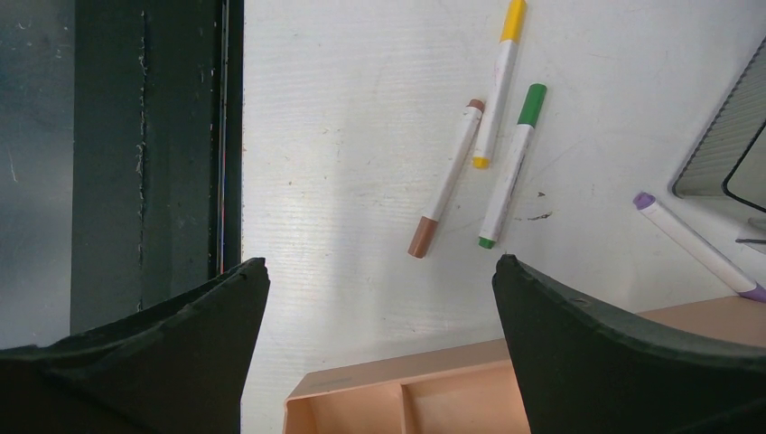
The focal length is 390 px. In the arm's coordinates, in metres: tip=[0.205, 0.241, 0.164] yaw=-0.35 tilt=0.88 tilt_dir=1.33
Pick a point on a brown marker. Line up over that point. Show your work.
Brown marker: pixel (474, 108)
Spot straight below the gripper: (408, 242)
Error right in the image ≈ 0.049 m
Error up in the image ≈ 0.097 m
Image right, in the arm's axes = (cos(yaw), sin(yaw)) = (cos(-0.35), sin(-0.35)) = (0.939, -0.343)
Image up, in the arm's axes = (-sin(yaw), cos(yaw)) = (0.343, 0.939)
Move = error right · image right + error up · image up = 0.049 · (0.939, -0.343) + 0.097 · (0.343, 0.939) = (0.079, 0.074) m
Target = tip + move = (0.205, 0.241) + (0.079, 0.074) = (0.284, 0.315) m
Length of the move = √(0.079² + 0.074²) = 0.108 m
Already lined up (within 0.02 m)? 0.108 ≥ 0.02, so no
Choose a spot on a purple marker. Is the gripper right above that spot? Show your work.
Purple marker: pixel (671, 225)
Spot straight below the gripper: (408, 242)
Error right in the image ≈ 0.186 m
Error up in the image ≈ 0.013 m
Image right, in the arm's axes = (cos(yaw), sin(yaw)) = (cos(-0.35), sin(-0.35)) = (0.939, -0.343)
Image up, in the arm's axes = (-sin(yaw), cos(yaw)) = (0.343, 0.939)
Move = error right · image right + error up · image up = 0.186 · (0.939, -0.343) + 0.013 · (0.343, 0.939) = (0.179, -0.052) m
Target = tip + move = (0.205, 0.241) + (0.179, -0.052) = (0.384, 0.189) m
Length of the move = √(0.179² + (-0.052)²) = 0.186 m
Lined up (within 0.02 m)? 0.186 ≥ 0.02, so no
